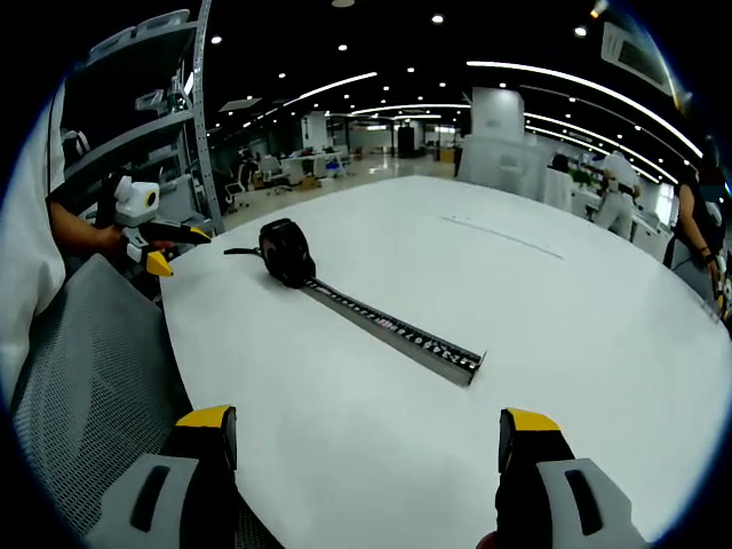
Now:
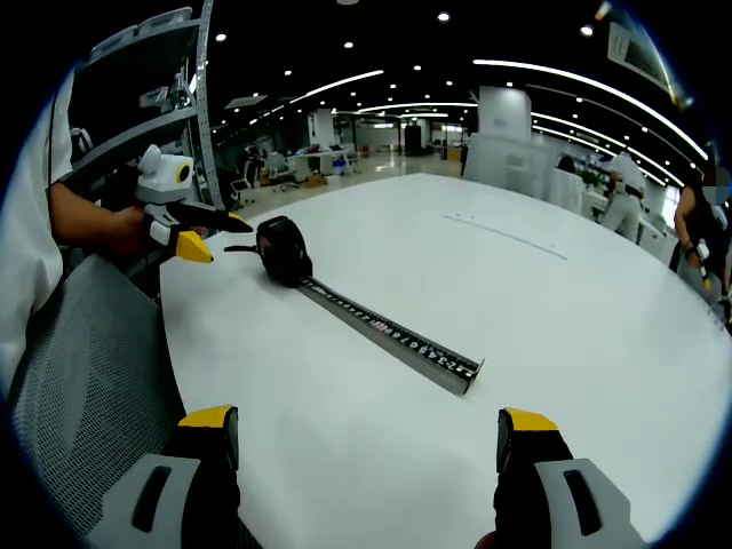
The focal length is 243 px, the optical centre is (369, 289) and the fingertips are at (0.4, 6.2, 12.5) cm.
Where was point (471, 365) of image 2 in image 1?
[473, 358]
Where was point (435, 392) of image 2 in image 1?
[438, 385]
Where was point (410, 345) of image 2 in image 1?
[414, 341]
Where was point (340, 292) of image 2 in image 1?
[344, 292]
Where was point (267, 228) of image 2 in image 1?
[270, 230]
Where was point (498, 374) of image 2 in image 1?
[500, 366]
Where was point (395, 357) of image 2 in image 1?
[400, 352]
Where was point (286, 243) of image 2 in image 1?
[289, 245]
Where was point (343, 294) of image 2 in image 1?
[347, 294]
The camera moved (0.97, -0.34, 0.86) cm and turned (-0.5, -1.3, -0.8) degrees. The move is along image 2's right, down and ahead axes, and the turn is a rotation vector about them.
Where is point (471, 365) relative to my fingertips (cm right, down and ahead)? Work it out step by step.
In image 1: (473, 358)
Lens distortion: small
Without the rotation = (473, 358) rotated by (0.5, 1.3, 0.8) degrees = (478, 358)
Shift in x = 478 − 471 = 7 px, too small to triangulate
Estimated depth ≈ 18.0 cm
Right of the camera ≈ 8.3 cm
Down from the camera ≈ 6.2 cm
From the fingertips = (right, down, depth) − fingertips = (8.3, 6.2, 18.0) − (0.4, 6.2, 12.5) = (7.9, 0.0, 5.5) cm
Between the fingers? no
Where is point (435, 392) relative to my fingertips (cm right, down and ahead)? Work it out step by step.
In image 1: (438, 385)
Lens distortion: small
Without the rotation = (438, 385) rotated by (0.5, 1.3, 0.8) degrees = (442, 384)
Shift in y = 384 − 392 = -8 px, too small to triangulate
Estimated depth ≈ 17.6 cm
Right of the camera ≈ 5.2 cm
Down from the camera ≈ 8.2 cm
From the fingertips = (right, down, depth) − fingertips = (5.2, 8.2, 17.6) − (0.4, 6.2, 12.5) = (4.8, 2.0, 5.1) cm
Between the fingers? no
